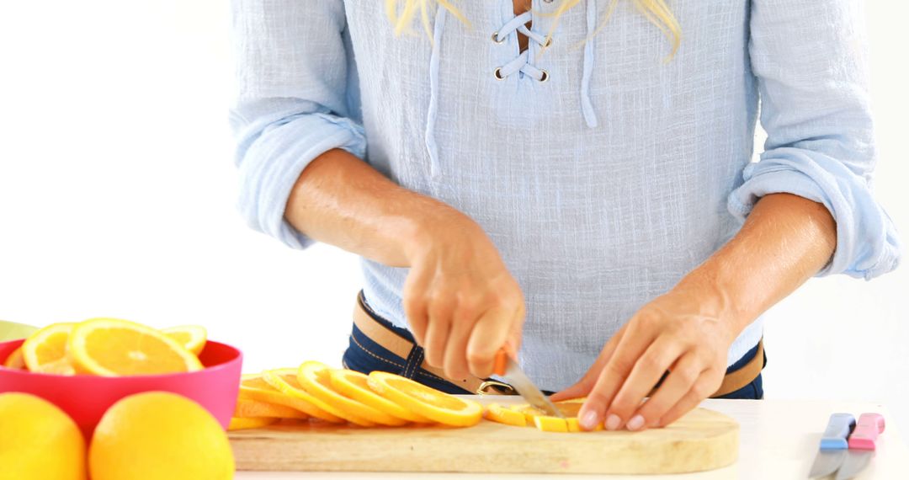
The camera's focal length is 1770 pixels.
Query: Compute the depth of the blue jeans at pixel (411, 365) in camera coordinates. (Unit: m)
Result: 1.376 m.
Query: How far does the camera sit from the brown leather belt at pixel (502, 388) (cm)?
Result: 131.3 cm, roughly.
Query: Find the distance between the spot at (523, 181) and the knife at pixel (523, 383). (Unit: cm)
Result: I'd say 21.3 cm.
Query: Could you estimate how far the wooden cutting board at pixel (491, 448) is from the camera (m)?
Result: 1.124 m or so.
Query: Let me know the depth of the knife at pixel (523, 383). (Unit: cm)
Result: Roughly 118.9 cm from the viewpoint.
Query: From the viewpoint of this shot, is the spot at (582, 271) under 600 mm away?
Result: nope
